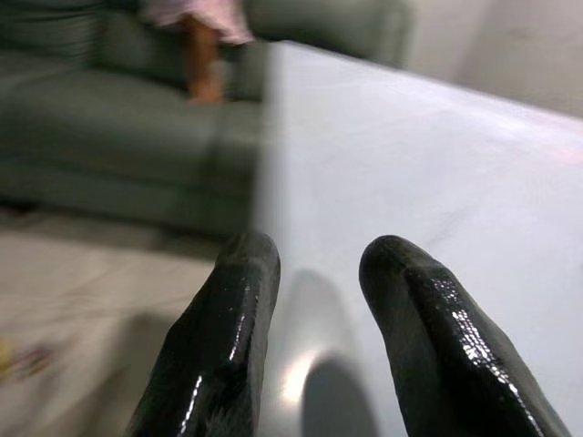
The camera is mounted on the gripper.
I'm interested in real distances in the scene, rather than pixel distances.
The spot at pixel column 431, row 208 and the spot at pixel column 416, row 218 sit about 27 millimeters from each other.
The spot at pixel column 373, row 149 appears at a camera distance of 316 millimeters.
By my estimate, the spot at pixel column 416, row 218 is 217 millimeters from the camera.
